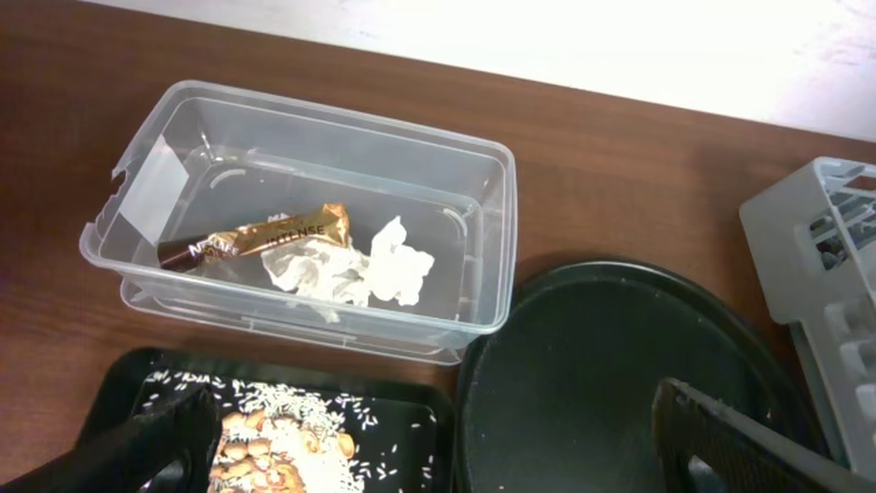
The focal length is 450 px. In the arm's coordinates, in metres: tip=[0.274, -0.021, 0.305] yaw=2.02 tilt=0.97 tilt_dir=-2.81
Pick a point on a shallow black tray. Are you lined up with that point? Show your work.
Shallow black tray: at (405, 404)
Spot straight below the gripper: (374, 470)
Error right in the image ≈ 0.024 m
Error up in the image ≈ 0.053 m
Image right, in the arm's axes = (cos(yaw), sin(yaw)) = (cos(2.02), sin(2.02)) = (-0.434, 0.901)
Image up, in the arm's axes = (-sin(yaw), cos(yaw)) = (-0.901, -0.434)
Move = error right * image right + error up * image up = 0.024 * (-0.434, 0.901) + 0.053 * (-0.901, -0.434) = (-0.058, -0.001) m
New position = tip + move = (0.274, -0.021) + (-0.058, -0.001) = (0.216, -0.022) m
Length of the move = sqrt((-0.058)^2 + (-0.001)^2) = 0.058 m
Lined up (within 0.02 m)? 0.058 >= 0.02, so no
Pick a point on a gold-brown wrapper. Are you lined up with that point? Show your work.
Gold-brown wrapper: at (323, 225)
Spot straight below the gripper: (374, 470)
Error right in the image ≈ -0.063 m
Error up in the image ≈ 0.197 m
Image right, in the arm's axes = (cos(yaw), sin(yaw)) = (cos(2.02), sin(2.02)) = (-0.434, 0.901)
Image up, in the arm's axes = (-sin(yaw), cos(yaw)) = (-0.901, -0.434)
Move = error right * image right + error up * image up = -0.063 * (-0.434, 0.901) + 0.197 * (-0.901, -0.434) = (-0.150, -0.142) m
New position = tip + move = (0.274, -0.021) + (-0.150, -0.142) = (0.124, -0.163) m
Length of the move = sqrt((-0.150)^2 + (-0.142)^2) = 0.207 m
Lined up (within 0.02 m)? 0.207 >= 0.02, so no
